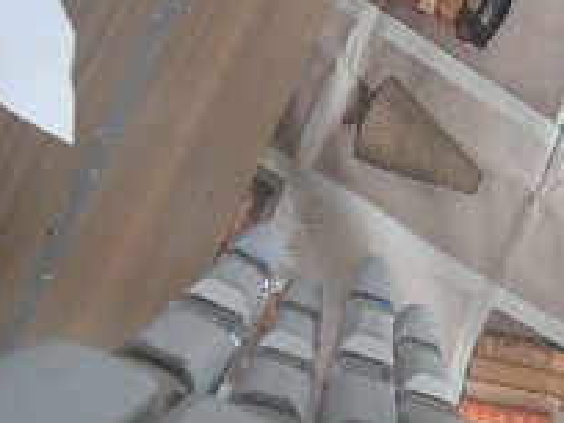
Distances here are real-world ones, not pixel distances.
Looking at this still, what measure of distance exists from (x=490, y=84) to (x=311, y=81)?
16.2cm

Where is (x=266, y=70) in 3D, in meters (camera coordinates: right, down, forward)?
(-0.005, -0.089, 0.462)

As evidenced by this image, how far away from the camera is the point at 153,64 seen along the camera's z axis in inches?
12.16

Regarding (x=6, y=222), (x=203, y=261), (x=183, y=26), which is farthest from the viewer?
(x=203, y=261)

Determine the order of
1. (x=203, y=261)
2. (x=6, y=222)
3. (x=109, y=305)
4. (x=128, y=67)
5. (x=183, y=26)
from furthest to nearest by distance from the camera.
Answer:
(x=203, y=261) → (x=109, y=305) → (x=183, y=26) → (x=128, y=67) → (x=6, y=222)

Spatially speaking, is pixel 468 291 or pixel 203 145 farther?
pixel 468 291

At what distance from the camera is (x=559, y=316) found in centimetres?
52.7

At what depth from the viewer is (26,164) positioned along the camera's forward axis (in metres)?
0.251

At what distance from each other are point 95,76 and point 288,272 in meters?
0.317

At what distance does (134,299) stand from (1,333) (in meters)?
0.129

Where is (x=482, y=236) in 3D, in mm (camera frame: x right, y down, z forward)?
(185, 20, 543)

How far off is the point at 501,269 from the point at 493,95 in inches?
5.86

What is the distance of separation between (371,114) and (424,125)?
4.8cm

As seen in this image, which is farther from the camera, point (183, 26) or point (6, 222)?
point (183, 26)

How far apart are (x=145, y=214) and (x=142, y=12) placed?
0.119 meters

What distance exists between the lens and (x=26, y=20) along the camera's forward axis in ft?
0.619

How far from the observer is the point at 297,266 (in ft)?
1.843

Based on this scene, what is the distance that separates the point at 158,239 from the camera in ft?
1.327

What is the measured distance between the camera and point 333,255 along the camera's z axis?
557 mm

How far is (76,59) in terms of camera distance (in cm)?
25.4

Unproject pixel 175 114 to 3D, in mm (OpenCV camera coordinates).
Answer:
(-50, -44, 353)

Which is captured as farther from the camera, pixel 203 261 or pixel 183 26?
pixel 203 261

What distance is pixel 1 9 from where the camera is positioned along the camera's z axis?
18.1 cm
